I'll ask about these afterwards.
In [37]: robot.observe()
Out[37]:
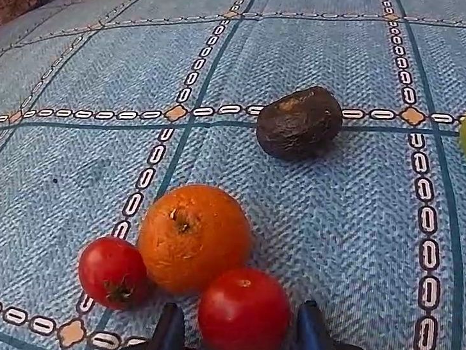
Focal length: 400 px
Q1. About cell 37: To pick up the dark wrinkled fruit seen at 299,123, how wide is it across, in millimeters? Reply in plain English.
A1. About 39 millimeters across.

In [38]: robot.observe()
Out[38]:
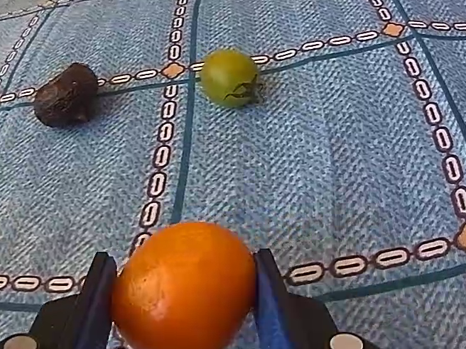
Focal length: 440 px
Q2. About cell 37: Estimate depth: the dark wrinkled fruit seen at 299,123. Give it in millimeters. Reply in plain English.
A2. The camera is 158 millimeters from the dark wrinkled fruit seen at 299,123.

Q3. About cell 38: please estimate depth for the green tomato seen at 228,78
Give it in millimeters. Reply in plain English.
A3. Roughly 199 millimeters from the viewpoint.

